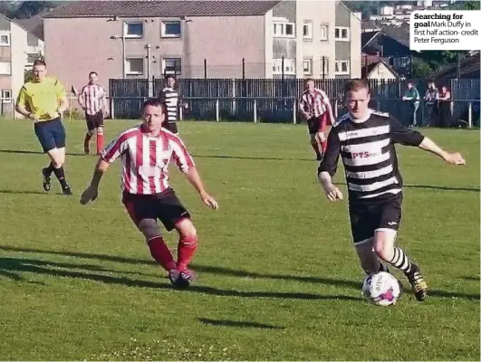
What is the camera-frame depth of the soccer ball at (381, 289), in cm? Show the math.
Edge pixels: (362, 288), (401, 288)
Physical size across the view ≈ 28.4 cm
Size in the image = 401 - 362 = 39 px
Focal length ≈ 1170 px
Depth = focal length · physical size / size in the image = 1170 · 28.4 / 39 = 852.0 cm
